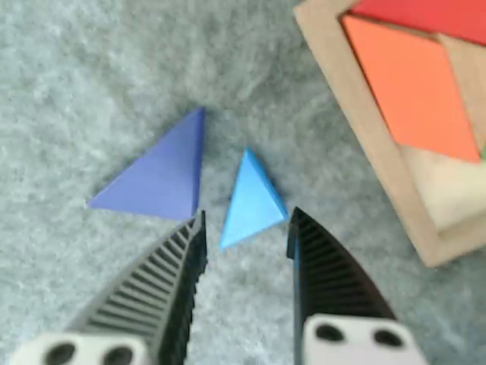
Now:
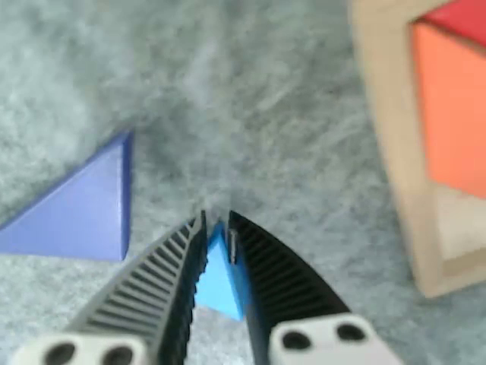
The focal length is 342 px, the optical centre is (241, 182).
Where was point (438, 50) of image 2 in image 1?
[366, 32]
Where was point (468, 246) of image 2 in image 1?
[461, 213]
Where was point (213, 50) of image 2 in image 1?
[202, 60]
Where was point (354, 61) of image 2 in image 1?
[309, 54]
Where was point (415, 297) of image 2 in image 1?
[424, 273]
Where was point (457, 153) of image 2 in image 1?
[411, 115]
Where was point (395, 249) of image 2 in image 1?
[388, 220]
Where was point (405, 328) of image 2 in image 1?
[424, 310]
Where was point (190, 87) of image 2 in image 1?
[190, 88]
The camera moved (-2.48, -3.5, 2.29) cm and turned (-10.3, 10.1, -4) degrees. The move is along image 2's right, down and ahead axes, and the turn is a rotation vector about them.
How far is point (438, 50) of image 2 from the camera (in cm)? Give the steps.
Same point in image 1: (366, 32)
Lens distortion: small
Without the rotation = (366, 32) rotated by (10.3, -10.1, 4) degrees = (322, -30)
Parallax in x = 322 - 438 = -116 px
Pixels from centre = 322 - 241 = 81 px
Depth = (focal length * move right - pixels from centre * move ahead) / parallax = (342 * (-2.48) - 81 * 2.29) / (-116) = (-848.16 - 185.49) / (-116) = -1033.65 / (-116) = 8.9 cm
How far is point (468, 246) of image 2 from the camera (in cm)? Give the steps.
Same point in image 1: (461, 213)
Lens distortion: small
Without the rotation = (461, 213) rotated by (10.3, -10.1, 4) degrees = (383, 163)
Parallax in x = 383 - 468 = -85 px
Pixels from centre = 383 - 241 = 142 px
Depth = (focal length * move right - pixels from centre * move ahead) / parallax = (342 * (-2.48) - 142 * 2.29) / (-85) = (-848.16 - 325.18) / (-85) = -1173.34 / (-85) = 13.8 cm
